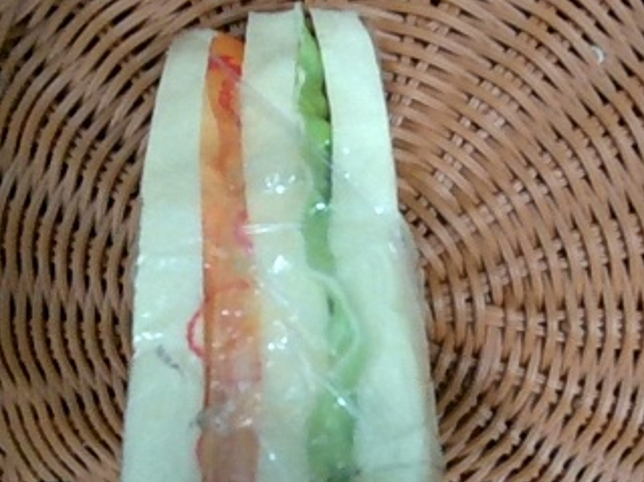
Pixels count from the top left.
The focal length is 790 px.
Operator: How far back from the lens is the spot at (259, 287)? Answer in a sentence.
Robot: It's roughly 134 mm from the lens.
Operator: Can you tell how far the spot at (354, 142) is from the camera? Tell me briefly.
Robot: Somewhere near 155 mm.
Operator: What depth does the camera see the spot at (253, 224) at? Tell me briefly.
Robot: About 142 mm from the camera.
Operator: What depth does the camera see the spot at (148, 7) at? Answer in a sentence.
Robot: The depth is 200 mm.
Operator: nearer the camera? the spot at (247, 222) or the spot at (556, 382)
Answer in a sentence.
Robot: The spot at (247, 222) is nearer.
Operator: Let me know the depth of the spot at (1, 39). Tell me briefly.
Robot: Approximately 204 mm.
